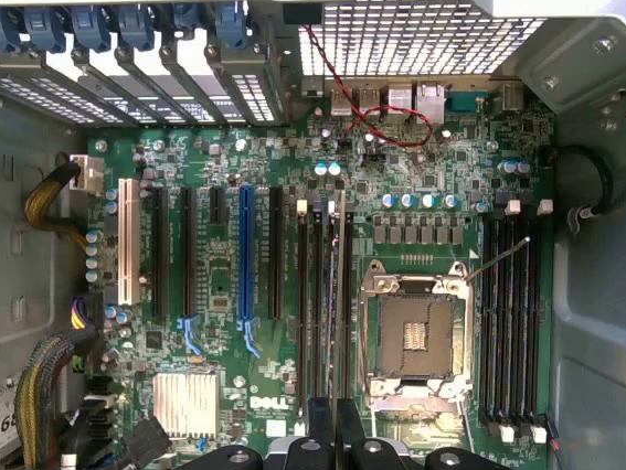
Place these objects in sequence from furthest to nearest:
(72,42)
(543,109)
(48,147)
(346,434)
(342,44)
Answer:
(543,109)
(48,147)
(342,44)
(72,42)
(346,434)

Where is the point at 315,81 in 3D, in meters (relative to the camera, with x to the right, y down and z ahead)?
(0.001, -0.095, 0.271)

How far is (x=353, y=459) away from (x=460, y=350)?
0.22 m

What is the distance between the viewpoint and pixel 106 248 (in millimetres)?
302

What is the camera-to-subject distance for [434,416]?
0.30 metres

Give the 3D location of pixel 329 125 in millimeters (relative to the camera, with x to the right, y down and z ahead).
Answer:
(11, -75, 301)

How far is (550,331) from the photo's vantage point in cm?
29.7

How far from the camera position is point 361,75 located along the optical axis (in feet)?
0.87

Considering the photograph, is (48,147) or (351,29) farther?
(48,147)

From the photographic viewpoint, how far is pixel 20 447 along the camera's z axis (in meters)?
0.25

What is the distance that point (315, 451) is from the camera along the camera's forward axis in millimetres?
98

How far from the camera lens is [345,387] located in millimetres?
297

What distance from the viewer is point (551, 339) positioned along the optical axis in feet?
0.98

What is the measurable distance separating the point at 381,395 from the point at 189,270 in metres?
0.16

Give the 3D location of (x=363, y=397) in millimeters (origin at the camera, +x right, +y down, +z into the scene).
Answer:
(35, 113, 298)

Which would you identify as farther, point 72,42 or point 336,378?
point 336,378

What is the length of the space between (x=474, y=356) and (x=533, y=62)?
18.7 cm

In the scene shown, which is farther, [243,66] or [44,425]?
[44,425]

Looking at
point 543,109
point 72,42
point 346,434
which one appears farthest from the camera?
point 543,109

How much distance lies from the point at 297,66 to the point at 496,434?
26.3 cm

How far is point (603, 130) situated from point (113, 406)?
1.183 feet

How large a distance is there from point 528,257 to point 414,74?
143mm

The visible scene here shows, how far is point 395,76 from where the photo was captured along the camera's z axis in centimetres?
26.4
